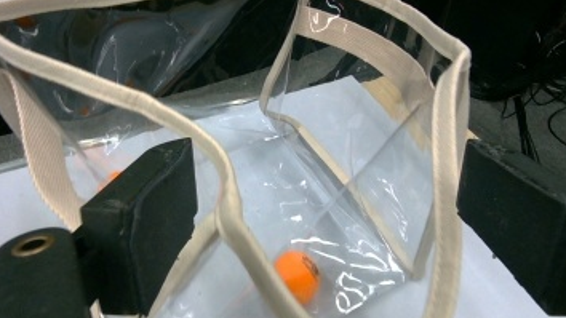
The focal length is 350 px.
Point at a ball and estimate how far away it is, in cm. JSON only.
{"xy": [296, 275], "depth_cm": 25.7}
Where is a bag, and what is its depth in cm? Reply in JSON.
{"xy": [374, 144], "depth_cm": 40.1}
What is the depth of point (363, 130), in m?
0.416
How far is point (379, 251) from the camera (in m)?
0.311
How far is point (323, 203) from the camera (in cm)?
34.5
